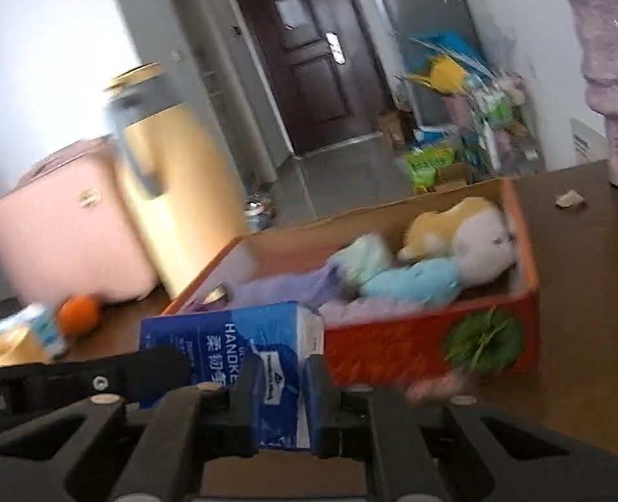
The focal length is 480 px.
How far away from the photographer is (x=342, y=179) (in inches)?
146.76

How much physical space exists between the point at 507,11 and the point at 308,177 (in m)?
2.586

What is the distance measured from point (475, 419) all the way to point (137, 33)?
3.124 m

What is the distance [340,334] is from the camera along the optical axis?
12.98 inches

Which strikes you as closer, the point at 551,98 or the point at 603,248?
the point at 603,248

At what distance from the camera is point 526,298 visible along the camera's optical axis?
282 mm

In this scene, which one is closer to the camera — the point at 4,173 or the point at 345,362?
the point at 345,362

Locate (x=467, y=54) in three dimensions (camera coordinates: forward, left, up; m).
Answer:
(2.260, -0.834, 1.018)

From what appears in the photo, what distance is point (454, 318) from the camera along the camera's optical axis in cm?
30.1

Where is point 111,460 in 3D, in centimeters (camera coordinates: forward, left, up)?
(7.3, 3.4, -3.7)

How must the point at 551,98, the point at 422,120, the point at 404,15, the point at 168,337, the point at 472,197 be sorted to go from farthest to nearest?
the point at 422,120, the point at 404,15, the point at 551,98, the point at 472,197, the point at 168,337

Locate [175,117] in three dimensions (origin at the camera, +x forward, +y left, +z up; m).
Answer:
(0.555, 0.162, 0.163)

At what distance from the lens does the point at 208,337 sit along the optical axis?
170mm

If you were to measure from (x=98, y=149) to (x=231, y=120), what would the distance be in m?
3.519

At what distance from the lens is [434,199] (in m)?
0.500

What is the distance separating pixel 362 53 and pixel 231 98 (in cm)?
136.9

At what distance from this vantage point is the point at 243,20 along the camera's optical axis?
14.544ft

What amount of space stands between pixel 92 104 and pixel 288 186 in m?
1.813

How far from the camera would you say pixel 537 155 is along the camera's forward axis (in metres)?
1.932

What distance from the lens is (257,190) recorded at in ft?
13.643

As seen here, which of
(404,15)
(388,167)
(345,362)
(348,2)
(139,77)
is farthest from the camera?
(348,2)

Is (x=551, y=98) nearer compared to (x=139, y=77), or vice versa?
(x=139, y=77)

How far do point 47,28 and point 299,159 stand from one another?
2.848m
